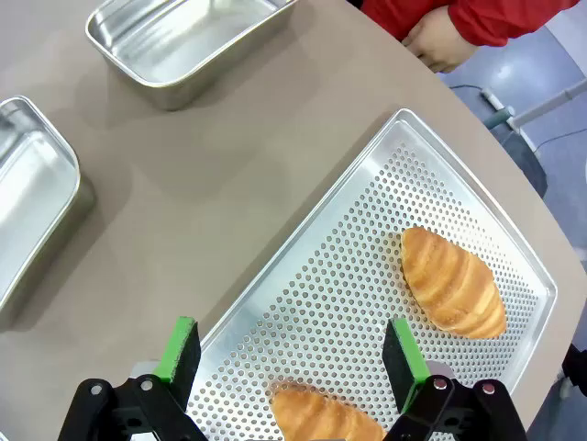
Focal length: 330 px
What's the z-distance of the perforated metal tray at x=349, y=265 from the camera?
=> 27.7 centimeters
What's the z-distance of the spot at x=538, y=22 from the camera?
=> 28.4 centimeters
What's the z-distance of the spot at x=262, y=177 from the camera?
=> 27.5 centimeters
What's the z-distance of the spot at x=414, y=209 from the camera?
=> 29.8 centimeters
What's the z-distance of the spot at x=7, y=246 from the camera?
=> 21.4 centimeters
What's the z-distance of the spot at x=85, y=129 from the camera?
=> 24.8 centimeters
